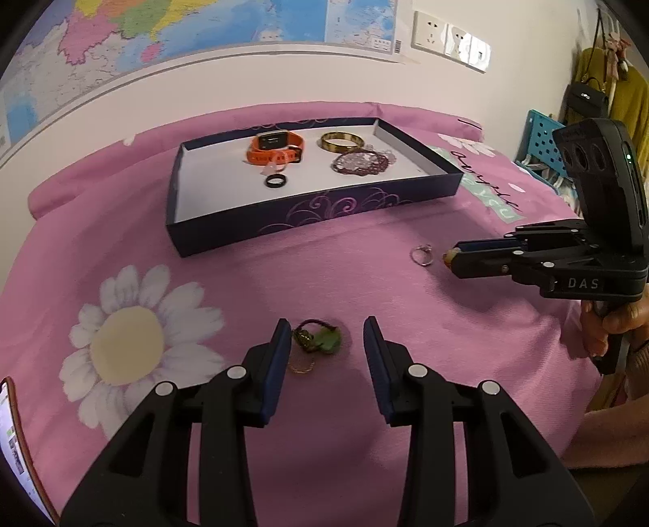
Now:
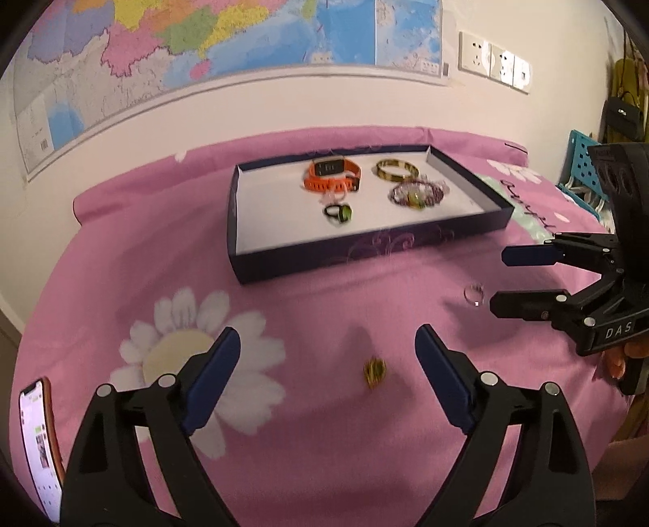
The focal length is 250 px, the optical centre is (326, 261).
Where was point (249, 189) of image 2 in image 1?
[193, 166]
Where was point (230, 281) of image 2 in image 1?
[170, 254]
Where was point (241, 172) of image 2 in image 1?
[186, 151]
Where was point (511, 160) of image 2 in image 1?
[464, 135]
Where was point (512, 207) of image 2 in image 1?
[461, 173]
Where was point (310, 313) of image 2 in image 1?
[248, 279]
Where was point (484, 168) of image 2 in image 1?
[434, 140]
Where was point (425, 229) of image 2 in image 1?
[367, 193]
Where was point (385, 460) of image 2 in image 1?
[335, 431]
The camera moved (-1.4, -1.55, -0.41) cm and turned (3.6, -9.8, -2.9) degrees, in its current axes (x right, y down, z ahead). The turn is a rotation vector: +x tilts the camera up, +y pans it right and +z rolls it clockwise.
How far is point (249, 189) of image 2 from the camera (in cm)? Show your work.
Match in image 1: (193, 166)
Lens distortion: too large to triangulate
Depth by eye ≈ 29.0 cm
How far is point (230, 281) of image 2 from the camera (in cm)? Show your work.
Match in image 1: (170, 254)
Lens distortion: too large to triangulate
Depth by eye ≈ 19.2 cm
